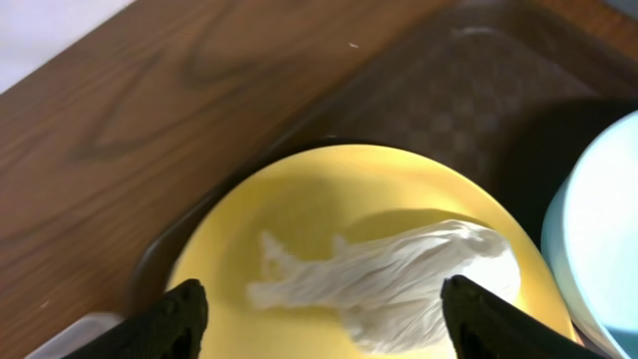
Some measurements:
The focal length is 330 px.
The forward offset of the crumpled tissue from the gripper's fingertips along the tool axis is 3.5 cm.
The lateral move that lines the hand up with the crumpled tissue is 3.5 cm to the right.
